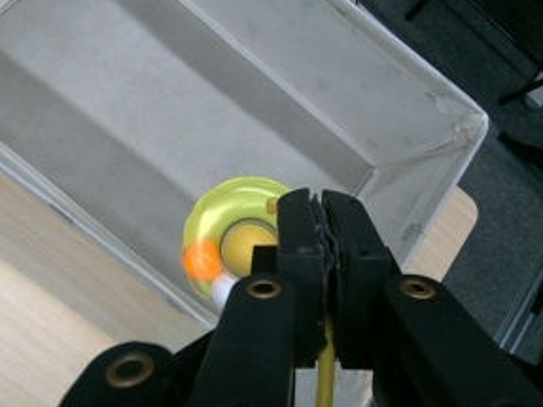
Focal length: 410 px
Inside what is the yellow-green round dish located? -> Inside the grey fabric bin
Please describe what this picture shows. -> A black gripper is positioned over a light grey rectangular bin containing a yellow-green round dish with an orange ball and a white object at its edge, with a light wooden surface beneath the bin and dark carpet visible to the right.
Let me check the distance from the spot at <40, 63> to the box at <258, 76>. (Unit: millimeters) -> ~245 mm
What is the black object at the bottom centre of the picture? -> A robotic gripper
